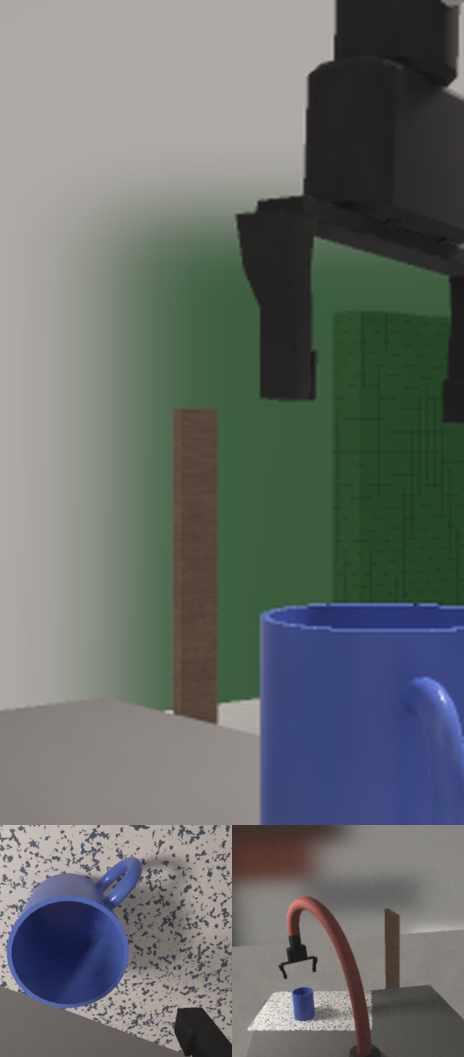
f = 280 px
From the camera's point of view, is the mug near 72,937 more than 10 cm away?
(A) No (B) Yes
(B)
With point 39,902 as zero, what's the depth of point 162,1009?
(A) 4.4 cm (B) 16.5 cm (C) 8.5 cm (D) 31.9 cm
(B)
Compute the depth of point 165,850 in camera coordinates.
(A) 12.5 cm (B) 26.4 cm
(B)
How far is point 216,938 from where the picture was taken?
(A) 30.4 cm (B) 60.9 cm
(A)
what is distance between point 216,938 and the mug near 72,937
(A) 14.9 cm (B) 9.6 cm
(A)
